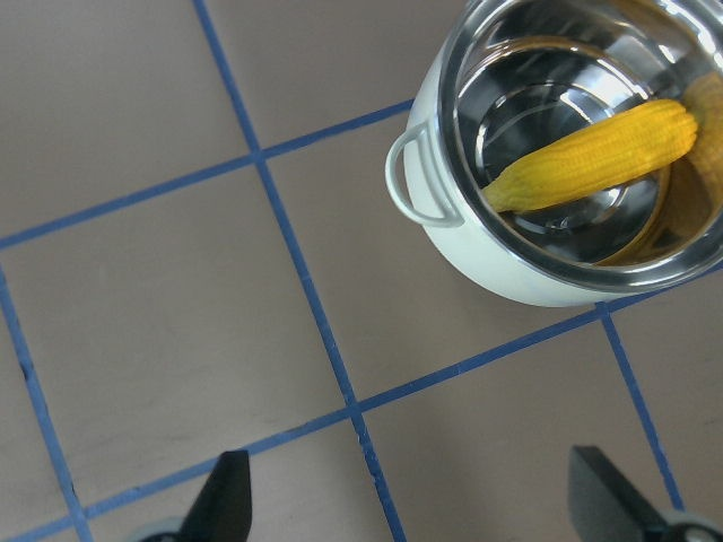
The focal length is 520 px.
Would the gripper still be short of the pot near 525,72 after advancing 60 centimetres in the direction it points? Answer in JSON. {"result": false}
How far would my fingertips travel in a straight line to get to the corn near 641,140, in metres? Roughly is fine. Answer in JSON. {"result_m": 0.34}
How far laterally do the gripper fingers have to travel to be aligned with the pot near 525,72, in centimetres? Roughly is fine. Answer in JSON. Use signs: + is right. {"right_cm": 12}
